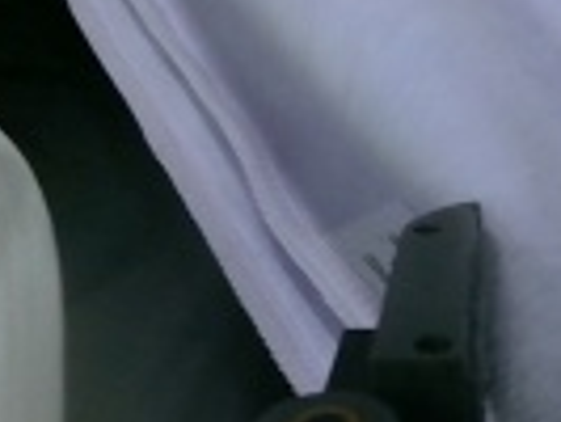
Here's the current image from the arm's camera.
If I'm looking through this camera, how far away is point [428, 377]? I need it in centimeters.
7.7
If I'm looking through this camera, how far away is point [339, 196]? I need it in centimeters.
17.4
If I'm looking through this camera, how far away is point [94, 128]? I need it in centimeters.
34.1
